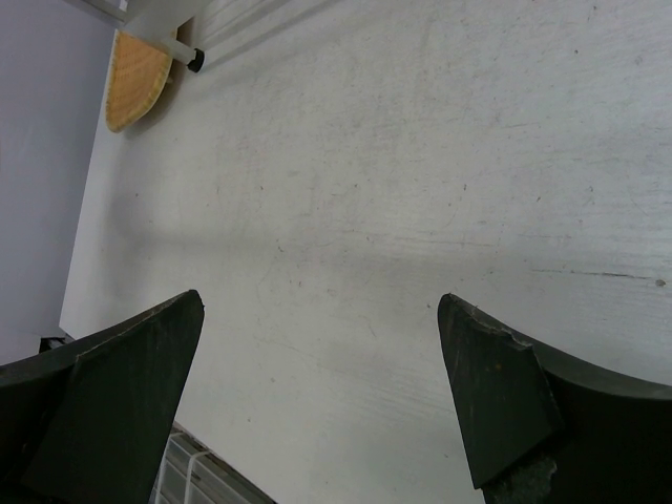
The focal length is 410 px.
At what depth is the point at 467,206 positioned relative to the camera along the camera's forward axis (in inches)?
7.55

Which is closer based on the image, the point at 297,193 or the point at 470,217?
the point at 470,217

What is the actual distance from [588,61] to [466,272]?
98 millimetres

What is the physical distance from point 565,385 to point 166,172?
45.4 centimetres

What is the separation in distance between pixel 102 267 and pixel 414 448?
0.517 metres

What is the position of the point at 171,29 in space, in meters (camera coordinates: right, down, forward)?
(-0.147, -0.203, 0.362)

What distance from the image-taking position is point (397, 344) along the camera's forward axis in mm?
207

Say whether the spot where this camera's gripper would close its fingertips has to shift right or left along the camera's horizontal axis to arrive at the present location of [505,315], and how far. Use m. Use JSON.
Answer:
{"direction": "right", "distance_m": 0.077}

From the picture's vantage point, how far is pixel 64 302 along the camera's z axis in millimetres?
672

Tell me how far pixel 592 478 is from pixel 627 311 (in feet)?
0.331

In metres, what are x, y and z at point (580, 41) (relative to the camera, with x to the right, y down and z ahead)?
(0.100, -0.089, 0.167)

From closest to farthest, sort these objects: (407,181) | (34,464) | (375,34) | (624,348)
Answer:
(34,464), (624,348), (407,181), (375,34)

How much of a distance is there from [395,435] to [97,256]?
53.8 cm

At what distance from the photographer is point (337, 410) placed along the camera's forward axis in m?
0.229

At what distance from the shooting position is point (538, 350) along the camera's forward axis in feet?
0.304

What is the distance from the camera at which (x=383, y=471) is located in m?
0.202

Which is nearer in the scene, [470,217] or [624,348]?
[624,348]

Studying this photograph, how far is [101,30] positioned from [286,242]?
0.703m

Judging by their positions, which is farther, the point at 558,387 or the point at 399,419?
the point at 399,419

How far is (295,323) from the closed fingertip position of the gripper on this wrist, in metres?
0.119

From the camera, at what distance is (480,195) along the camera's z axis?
188 mm

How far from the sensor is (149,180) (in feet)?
1.572

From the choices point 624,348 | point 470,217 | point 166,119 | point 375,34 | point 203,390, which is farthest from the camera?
point 166,119

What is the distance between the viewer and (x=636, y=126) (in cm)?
14.9

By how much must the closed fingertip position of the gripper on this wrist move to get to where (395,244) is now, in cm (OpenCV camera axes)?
(3.7, -2.4, 6.8)

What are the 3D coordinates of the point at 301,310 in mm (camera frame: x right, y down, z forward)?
(-22, 33, 261)

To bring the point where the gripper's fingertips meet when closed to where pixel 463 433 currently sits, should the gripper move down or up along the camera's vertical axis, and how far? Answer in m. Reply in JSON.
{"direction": "down", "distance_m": 0.036}
